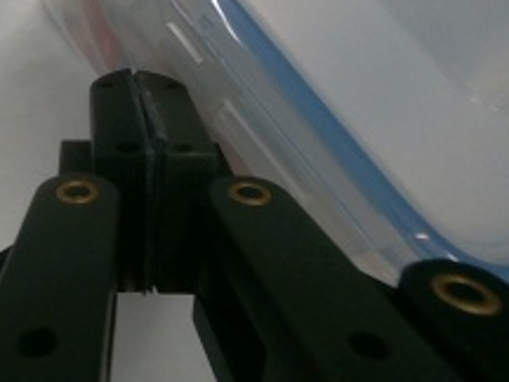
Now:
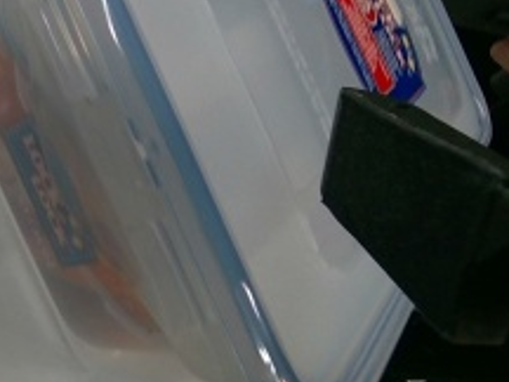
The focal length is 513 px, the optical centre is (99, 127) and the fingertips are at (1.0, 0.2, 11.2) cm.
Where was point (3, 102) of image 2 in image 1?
[105, 40]
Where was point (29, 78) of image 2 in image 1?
[106, 6]
